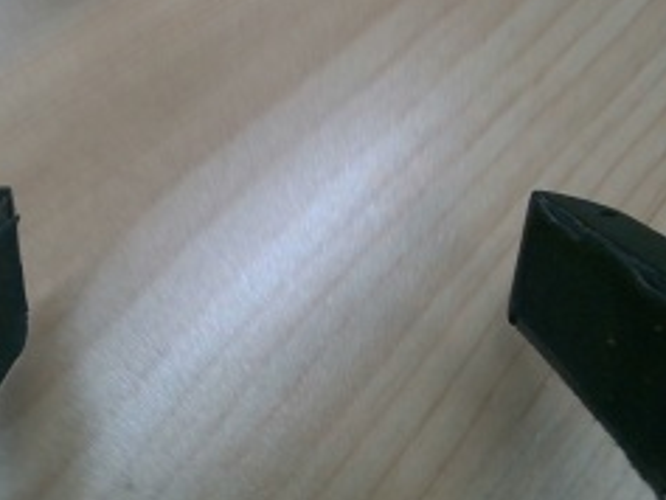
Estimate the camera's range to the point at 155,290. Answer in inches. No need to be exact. 4 in
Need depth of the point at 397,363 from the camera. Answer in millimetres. 116 mm
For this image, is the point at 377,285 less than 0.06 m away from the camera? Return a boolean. False
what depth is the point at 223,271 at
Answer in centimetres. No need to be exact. 12 cm
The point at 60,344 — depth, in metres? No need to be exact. 0.10 m
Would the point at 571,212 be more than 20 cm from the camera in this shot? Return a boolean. False
